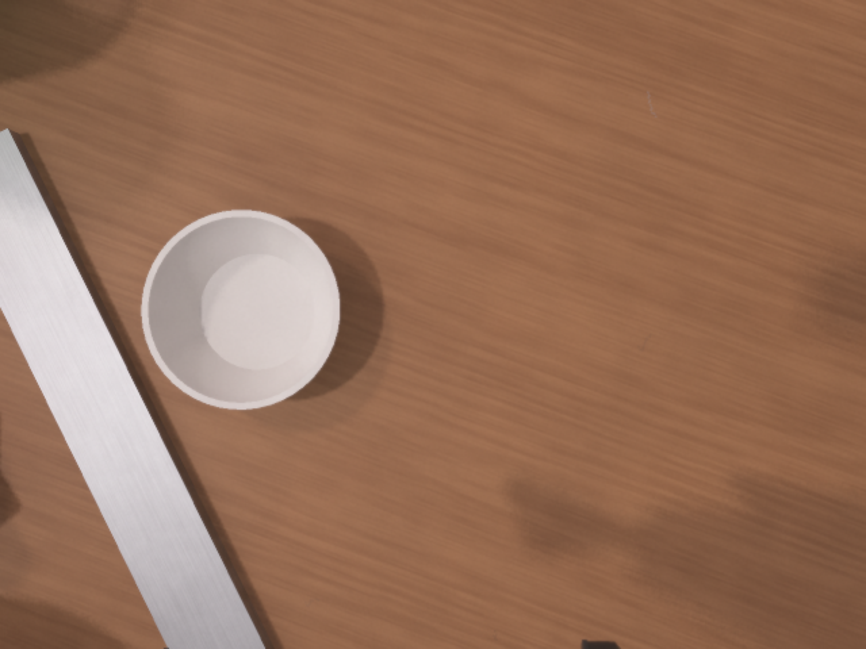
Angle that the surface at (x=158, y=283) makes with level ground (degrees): 68 deg
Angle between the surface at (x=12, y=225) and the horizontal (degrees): 0 deg
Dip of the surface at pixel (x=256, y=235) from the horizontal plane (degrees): 60 deg
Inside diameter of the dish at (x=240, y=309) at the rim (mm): 58 millimeters
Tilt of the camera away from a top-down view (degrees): 2 deg
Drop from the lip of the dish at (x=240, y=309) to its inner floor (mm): 18 millimeters
